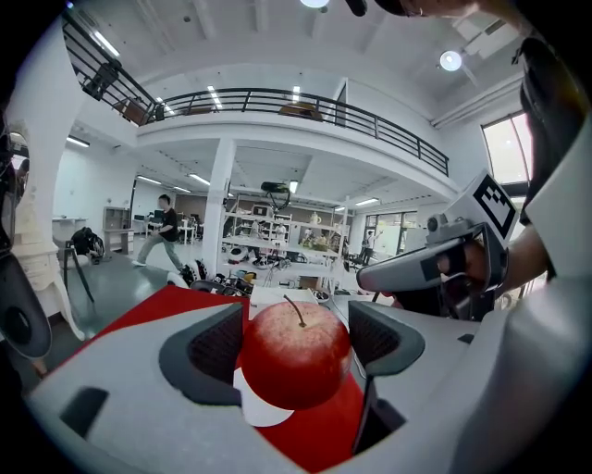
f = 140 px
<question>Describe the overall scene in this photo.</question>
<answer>A gripper holds a piece of red fruit above a red surface in a large, bright indoor workspace. Behind it are cluttered white shelves and a person walking across the floor. An upper level with a dark railing runs across the back of the room.</answer>
<question>Estimate the real-world distance between the apple at pixel (293, 356) and the point at (328, 148). Reply in plain English.</question>
<answer>Roughly 2.54 meters in a straight line.</answer>
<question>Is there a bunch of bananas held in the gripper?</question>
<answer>No, the gripper is not holding bananas.</answer>
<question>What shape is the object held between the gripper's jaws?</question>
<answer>It is roughly round, like a ball.</answer>
<question>how much further back is the point at (356, 266) compared to the point at (224, 210)
Reply in plain English.</question>
<answer>My estimate is 3.06 meters.</answer>
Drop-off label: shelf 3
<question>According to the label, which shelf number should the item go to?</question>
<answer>The item should go to shelf 3.</answer>
<question>Find the distance between the apple at pixel (293, 356) and the camera. Reply in plain English.</question>
<answer>Around 0.06 meters.</answer>
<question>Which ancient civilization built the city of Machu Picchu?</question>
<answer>The Inca built Machu Picchu.</answer>
<question>Of the two, the point at (394, 143) and the point at (328, 148), which one is farther back? Reply in plain English.</question>
<answer>Probably the point at (394, 143).</answer>
